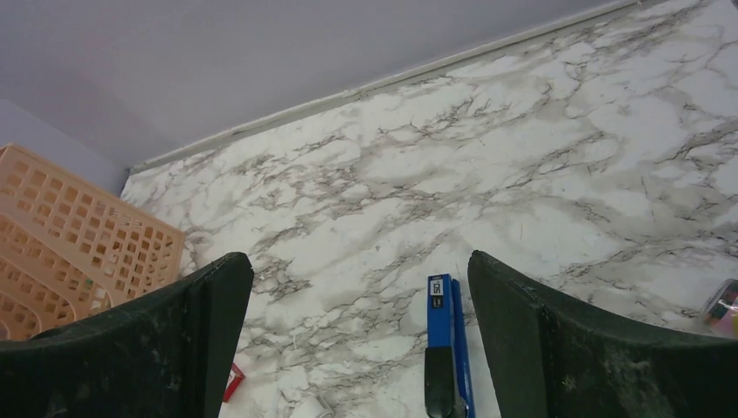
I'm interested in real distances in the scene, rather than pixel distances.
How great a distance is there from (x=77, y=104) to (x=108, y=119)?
0.055m

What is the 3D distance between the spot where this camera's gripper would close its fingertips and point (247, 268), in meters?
0.043

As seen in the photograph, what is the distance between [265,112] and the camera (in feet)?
2.457

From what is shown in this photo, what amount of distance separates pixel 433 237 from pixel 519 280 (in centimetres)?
36.3

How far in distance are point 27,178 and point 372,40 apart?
0.514 meters

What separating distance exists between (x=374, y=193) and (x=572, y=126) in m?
0.266

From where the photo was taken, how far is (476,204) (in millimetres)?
465

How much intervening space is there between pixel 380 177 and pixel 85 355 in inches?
19.52

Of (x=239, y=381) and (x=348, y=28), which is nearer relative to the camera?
(x=239, y=381)

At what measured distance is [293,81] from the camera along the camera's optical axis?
682 millimetres

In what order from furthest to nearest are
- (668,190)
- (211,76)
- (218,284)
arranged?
(211,76) > (668,190) > (218,284)

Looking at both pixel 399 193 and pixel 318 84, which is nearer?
pixel 399 193

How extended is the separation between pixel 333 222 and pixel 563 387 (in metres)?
0.481

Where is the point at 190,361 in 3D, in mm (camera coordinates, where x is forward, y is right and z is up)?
(100, -48, -40)

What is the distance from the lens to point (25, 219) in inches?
18.10

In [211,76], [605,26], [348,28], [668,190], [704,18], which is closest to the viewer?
[668,190]

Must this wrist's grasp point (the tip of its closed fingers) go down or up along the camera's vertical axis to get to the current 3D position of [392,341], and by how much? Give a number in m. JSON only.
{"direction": "down", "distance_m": 0.129}

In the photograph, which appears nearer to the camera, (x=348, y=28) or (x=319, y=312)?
(x=319, y=312)

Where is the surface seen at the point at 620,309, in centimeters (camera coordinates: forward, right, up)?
(34.9, 23.3, -9.2)

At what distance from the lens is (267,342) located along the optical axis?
497 mm

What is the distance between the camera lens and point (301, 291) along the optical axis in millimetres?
513

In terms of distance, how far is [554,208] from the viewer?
0.420 metres

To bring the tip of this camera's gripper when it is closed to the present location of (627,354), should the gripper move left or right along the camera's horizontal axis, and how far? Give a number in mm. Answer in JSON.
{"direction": "right", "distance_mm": 44}

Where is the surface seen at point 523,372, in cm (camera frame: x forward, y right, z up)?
(9.5, 3.9, -4.1)

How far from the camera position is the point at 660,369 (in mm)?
50

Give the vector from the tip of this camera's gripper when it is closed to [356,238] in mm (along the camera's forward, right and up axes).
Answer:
(367, -15, -18)

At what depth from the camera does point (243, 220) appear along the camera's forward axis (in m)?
0.632
